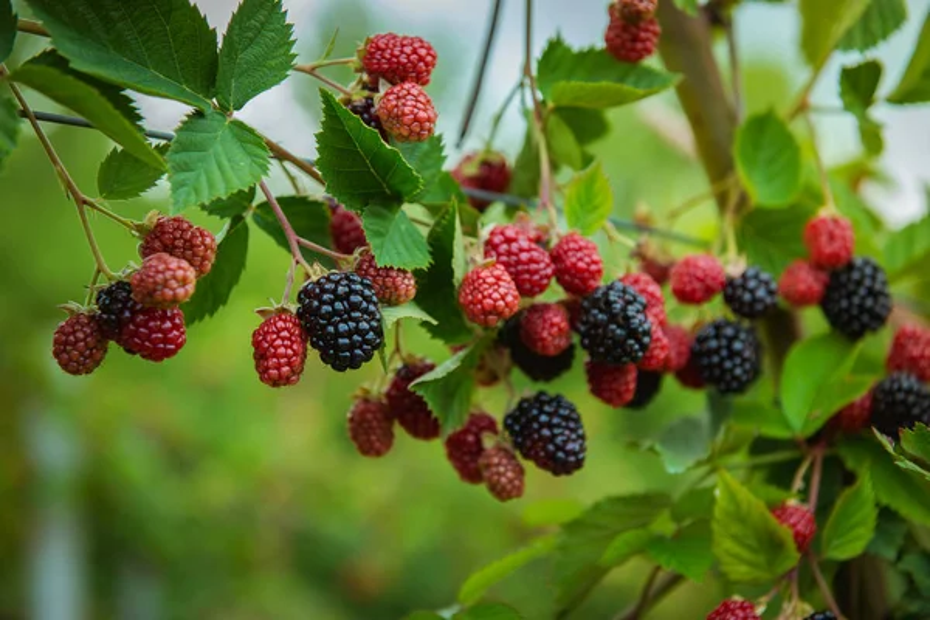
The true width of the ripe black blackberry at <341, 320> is 1.9 cm.
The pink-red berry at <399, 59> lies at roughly 39.0 cm from the camera.
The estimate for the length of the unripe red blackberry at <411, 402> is 2.3 cm.
